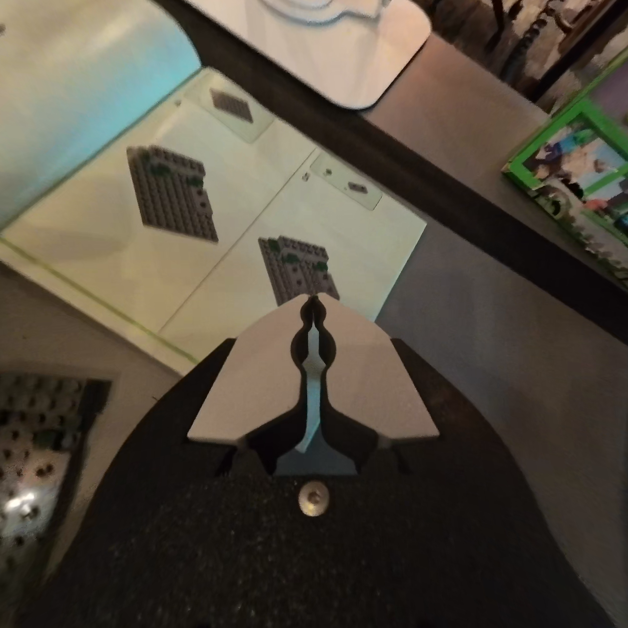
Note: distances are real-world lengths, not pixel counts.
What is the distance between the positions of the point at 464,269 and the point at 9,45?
0.32m

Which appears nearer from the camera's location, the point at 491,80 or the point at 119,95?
the point at 119,95

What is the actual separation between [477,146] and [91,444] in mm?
344

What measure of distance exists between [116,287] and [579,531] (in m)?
0.31

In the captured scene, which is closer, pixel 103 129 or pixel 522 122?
pixel 103 129

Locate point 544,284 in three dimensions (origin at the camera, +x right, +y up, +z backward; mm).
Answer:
(182, 23, -207)

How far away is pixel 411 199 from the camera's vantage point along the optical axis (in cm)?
20.3

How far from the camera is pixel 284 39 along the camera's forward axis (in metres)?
0.21

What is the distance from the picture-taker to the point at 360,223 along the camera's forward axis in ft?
0.61

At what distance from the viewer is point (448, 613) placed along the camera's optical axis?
0.04 metres

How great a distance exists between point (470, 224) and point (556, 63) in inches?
66.62

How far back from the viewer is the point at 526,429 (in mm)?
173

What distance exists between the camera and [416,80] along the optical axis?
0.24 m

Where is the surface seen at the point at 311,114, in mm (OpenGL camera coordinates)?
(-2, 154, -204)

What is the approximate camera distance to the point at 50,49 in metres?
0.15

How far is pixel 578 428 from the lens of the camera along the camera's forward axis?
0.18 metres

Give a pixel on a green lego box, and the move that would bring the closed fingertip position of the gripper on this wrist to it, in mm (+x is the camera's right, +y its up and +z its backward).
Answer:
(584, 183), offset (202, 89, -53)
